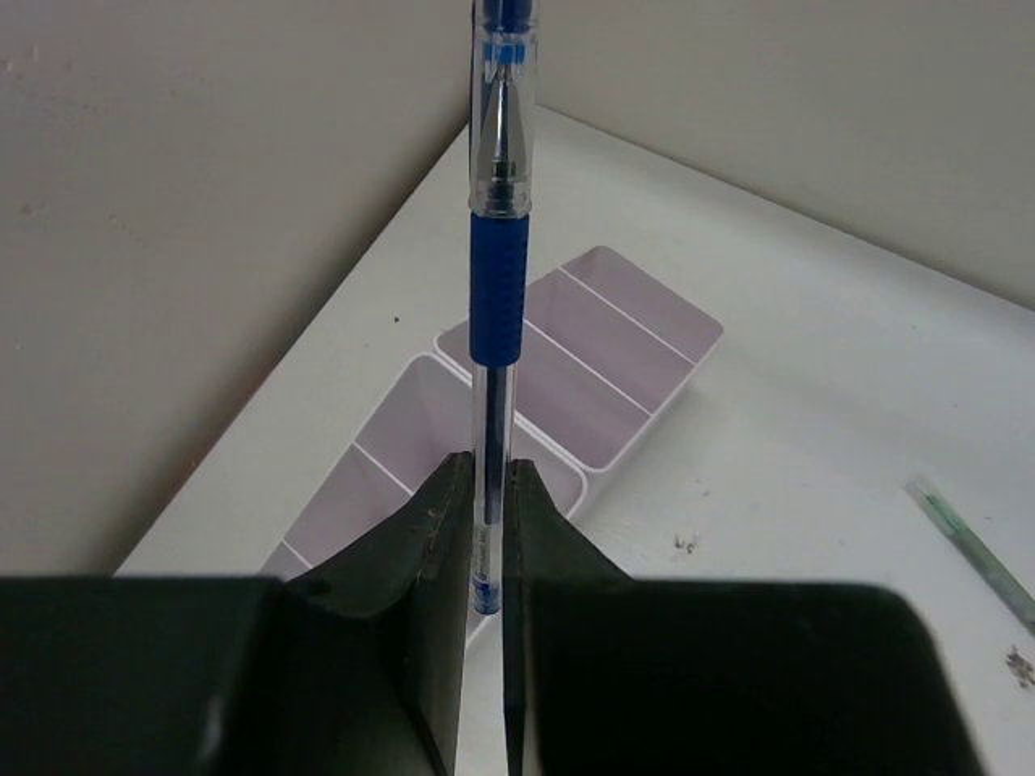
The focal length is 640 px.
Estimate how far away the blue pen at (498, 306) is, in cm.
12.1
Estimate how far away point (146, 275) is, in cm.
30.3
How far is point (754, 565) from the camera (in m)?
0.375
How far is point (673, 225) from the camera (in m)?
0.482
